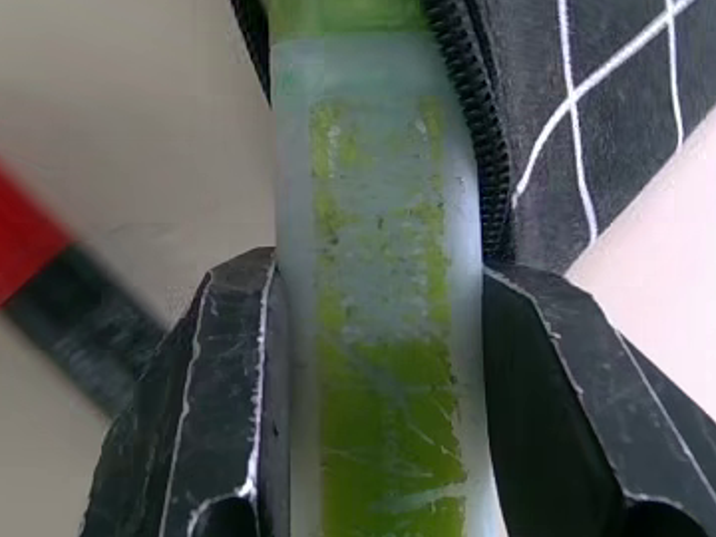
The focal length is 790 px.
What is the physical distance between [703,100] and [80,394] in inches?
5.27

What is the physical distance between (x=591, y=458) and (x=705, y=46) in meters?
0.129

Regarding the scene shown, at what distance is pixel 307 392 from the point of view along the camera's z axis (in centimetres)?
8.9

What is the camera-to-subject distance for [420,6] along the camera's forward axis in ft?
0.279

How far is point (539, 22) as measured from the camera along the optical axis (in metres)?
0.112

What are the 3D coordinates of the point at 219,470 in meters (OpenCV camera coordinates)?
(-0.010, 0.015, 0.060)

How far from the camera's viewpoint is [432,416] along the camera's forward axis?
0.089 metres

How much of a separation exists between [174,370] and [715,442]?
0.148ft

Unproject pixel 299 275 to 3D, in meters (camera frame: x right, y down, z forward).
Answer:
(-0.007, 0.001, 0.089)

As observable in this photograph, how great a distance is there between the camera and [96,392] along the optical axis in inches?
4.94

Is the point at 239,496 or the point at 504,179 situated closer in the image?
the point at 239,496

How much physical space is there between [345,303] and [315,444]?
1.6 centimetres

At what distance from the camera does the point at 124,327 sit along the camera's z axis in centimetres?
12.8

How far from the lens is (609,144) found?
12.7cm

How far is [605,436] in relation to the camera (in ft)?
0.211

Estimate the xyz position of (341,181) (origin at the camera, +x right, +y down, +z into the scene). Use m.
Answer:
(-0.002, -0.010, 0.087)

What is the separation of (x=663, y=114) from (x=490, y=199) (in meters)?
0.072

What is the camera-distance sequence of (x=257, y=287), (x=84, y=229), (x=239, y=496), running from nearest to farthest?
(x=239, y=496) < (x=257, y=287) < (x=84, y=229)

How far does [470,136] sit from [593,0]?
55mm

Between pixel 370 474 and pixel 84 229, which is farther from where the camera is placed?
pixel 84 229

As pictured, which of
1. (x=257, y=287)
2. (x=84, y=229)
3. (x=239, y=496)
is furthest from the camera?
(x=84, y=229)

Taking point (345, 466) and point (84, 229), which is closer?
point (345, 466)

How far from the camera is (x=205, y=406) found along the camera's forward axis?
0.065m
